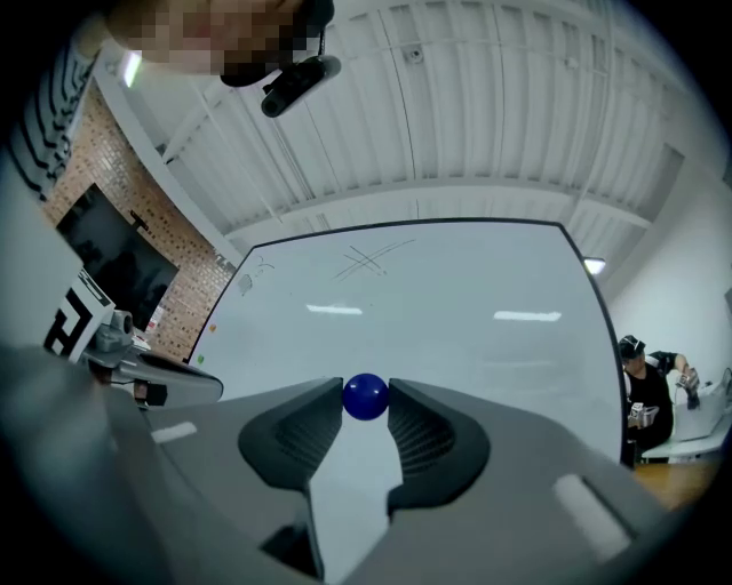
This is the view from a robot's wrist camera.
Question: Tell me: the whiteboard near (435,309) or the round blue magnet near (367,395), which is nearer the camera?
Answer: round blue magnet

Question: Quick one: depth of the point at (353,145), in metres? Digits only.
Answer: 1.216

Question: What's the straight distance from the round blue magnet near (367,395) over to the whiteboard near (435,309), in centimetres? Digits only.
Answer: 25.7

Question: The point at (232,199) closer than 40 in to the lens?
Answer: No.

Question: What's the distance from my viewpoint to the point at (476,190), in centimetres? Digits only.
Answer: 121.0

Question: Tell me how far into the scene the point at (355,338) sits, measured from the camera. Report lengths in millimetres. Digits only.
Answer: 329

